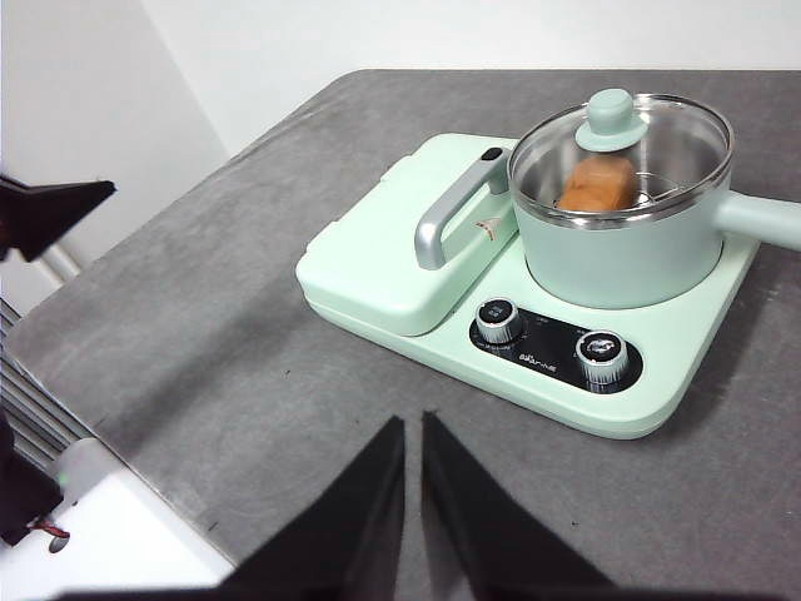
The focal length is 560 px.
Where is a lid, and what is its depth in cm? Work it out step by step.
Pixel: (616, 162)
Opposite edges: (511, 159), (730, 159)
Size in pixels = 730 − 511 = 219 px
Actual size ≈ 15.2 cm
Depth = focal length × actual size ÷ size in pixels = 560 × 15.2 ÷ 219 = 38.9 cm
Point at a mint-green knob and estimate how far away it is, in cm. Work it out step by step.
Pixel: (613, 128)
Opposite edges: (592, 98), (620, 149)
Size in pixels = √((620 − 592)² + (149 − 98)²) = 58 px
Actual size ≈ 4.1 cm
Depth = focal length × actual size ÷ size in pixels = 560 × 4.1 ÷ 58 = 39.6 cm
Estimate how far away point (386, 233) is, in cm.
53.0
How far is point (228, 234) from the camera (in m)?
0.80
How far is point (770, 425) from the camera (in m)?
0.39
